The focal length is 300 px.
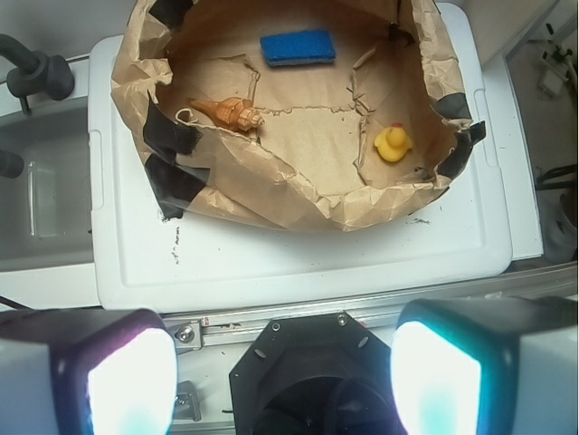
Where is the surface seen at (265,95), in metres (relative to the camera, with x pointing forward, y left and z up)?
(0.299, 0.010, 0.127)

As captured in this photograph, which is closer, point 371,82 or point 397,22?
point 397,22

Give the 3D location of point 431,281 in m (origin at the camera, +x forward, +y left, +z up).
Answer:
(0.278, -0.148, -0.056)

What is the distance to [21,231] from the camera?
1.023 feet

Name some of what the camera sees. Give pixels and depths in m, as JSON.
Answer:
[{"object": "blue sponge", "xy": [298, 47], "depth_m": 0.283}]

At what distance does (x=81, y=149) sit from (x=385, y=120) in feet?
1.058

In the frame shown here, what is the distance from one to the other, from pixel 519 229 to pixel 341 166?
0.623 feet

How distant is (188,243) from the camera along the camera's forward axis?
0.288m

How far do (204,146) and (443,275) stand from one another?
24.5 cm

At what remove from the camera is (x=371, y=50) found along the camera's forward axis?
0.292 meters

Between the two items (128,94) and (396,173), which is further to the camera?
(396,173)

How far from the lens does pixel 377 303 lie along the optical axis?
27.8 centimetres

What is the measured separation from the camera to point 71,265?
29.6 cm

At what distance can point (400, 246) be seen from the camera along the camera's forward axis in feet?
0.925

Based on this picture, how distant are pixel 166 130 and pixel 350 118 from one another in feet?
0.619

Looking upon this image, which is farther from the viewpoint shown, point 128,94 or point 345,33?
point 345,33

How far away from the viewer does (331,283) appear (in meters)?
0.281

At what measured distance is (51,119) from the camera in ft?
1.030
